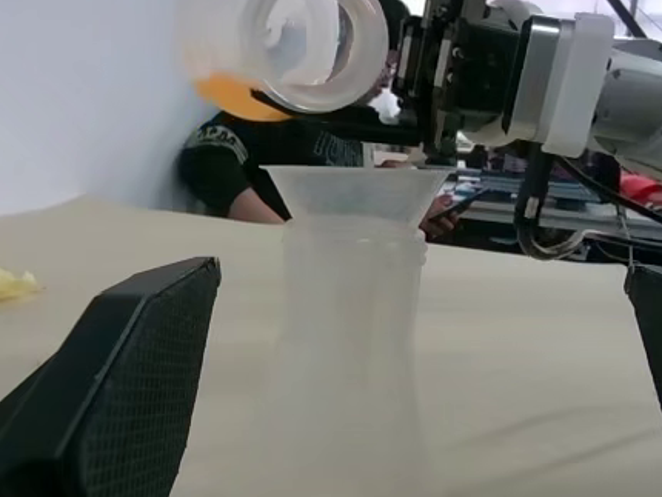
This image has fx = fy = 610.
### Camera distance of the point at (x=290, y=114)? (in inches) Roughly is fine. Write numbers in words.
eleven inches

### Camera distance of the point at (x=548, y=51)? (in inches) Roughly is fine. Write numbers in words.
ten inches

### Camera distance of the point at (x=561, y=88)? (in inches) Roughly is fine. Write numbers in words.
ten inches

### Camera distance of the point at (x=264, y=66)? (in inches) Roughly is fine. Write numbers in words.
ten inches

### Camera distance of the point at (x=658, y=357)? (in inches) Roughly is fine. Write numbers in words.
three inches

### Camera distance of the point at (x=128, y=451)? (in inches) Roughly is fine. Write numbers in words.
three inches

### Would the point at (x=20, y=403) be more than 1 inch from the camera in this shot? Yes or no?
yes

